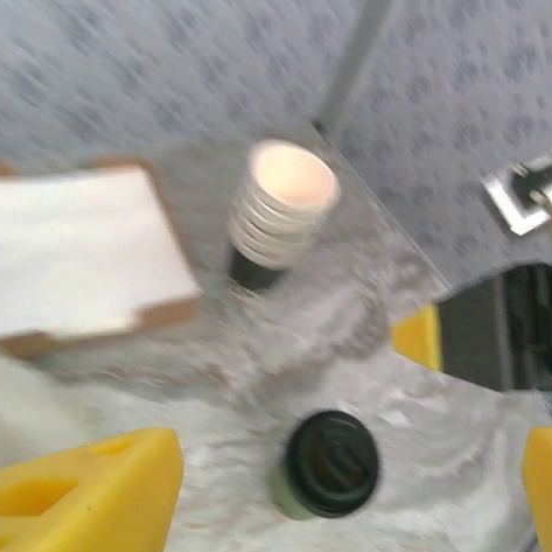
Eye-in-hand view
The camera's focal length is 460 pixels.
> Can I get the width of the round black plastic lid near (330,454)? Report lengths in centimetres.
It measures about 8.0 cm.
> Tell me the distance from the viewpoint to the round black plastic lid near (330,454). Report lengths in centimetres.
38.2 cm.
